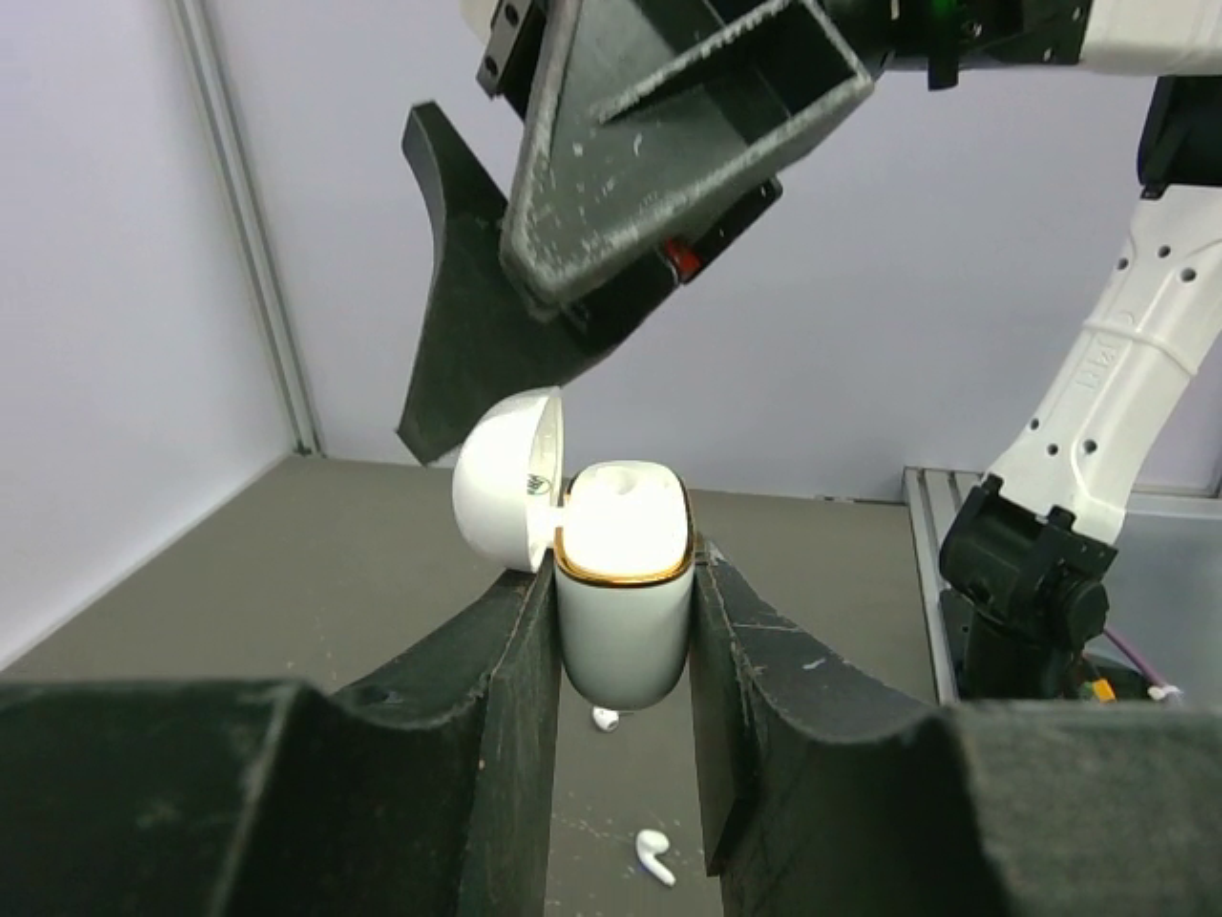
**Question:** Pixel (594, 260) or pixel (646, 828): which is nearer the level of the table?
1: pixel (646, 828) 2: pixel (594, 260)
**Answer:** 1: pixel (646, 828)

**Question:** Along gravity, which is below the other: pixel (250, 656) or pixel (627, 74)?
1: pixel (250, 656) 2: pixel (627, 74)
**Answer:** 1: pixel (250, 656)

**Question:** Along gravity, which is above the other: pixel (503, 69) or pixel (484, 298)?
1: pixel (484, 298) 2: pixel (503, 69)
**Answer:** 2: pixel (503, 69)

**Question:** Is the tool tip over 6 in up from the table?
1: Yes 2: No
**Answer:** 1: Yes

